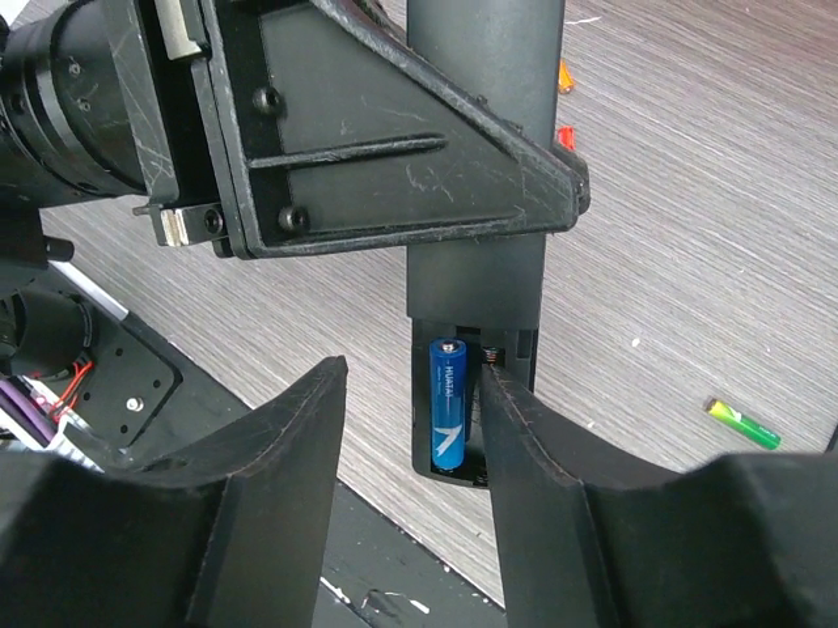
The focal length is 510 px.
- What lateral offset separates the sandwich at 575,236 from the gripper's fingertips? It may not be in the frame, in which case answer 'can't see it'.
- can't see it
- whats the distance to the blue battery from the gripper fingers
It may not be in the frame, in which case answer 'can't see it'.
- 1.4 centimeters in a straight line.
